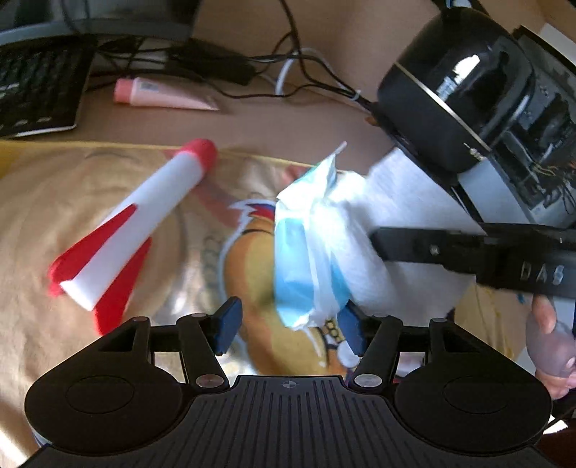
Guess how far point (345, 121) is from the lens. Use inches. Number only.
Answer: 17.1
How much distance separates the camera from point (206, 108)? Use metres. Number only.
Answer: 0.271
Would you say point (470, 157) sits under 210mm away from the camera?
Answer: No
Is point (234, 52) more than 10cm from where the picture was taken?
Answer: Yes
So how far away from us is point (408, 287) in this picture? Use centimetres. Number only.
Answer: 14.9
